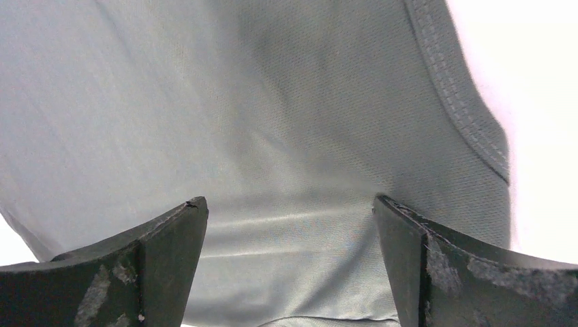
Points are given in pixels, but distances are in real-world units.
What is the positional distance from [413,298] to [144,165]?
20.3 centimetres

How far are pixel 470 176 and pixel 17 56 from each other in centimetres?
32.6

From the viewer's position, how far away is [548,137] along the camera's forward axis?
112mm

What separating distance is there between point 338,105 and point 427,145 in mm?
44

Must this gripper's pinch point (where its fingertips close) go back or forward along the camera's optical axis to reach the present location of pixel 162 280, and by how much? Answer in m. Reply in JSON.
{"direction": "back", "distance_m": 0.051}

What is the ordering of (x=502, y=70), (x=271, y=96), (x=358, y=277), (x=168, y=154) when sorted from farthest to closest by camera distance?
(x=168, y=154) → (x=358, y=277) → (x=271, y=96) → (x=502, y=70)

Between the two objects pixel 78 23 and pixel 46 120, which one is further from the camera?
pixel 46 120

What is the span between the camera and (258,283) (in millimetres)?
231

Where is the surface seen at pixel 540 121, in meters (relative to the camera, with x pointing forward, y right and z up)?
(0.110, 0.094, 0.017)

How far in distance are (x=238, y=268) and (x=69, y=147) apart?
18.6cm

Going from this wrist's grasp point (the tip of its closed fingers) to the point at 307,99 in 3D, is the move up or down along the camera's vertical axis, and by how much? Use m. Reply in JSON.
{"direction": "up", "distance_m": 0.052}

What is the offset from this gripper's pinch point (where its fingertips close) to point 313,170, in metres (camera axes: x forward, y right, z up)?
(0.013, 0.013, 0.016)

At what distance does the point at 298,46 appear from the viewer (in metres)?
0.135

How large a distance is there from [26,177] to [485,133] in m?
0.432

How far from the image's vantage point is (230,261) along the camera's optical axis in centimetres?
23.4

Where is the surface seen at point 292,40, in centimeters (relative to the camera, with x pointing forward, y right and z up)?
(13.5, 0.0, 5.8)

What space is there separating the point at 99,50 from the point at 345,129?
16.8 cm

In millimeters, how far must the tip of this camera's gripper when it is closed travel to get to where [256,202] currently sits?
48

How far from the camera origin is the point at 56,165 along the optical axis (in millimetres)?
284

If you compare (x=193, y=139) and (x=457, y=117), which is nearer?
(x=457, y=117)

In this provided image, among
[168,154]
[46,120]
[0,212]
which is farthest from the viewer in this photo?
[0,212]

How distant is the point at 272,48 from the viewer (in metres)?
0.141

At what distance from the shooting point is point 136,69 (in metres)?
0.183

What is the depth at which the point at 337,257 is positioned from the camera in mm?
184

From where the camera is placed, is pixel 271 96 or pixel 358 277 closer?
pixel 271 96

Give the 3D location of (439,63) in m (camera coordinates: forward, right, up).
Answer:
(0.115, 0.058, 0.041)

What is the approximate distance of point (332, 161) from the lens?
0.154 m
